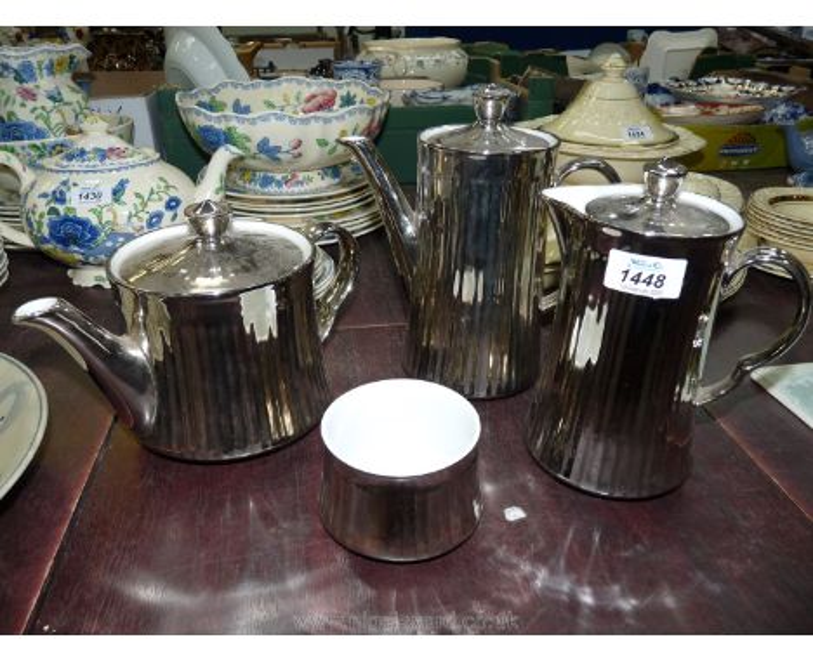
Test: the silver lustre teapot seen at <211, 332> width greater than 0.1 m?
yes
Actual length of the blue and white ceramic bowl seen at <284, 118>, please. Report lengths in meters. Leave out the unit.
0.215
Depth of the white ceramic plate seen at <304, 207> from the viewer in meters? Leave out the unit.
1.210
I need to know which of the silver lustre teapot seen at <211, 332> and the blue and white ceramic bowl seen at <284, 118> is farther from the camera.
blue and white ceramic bowl
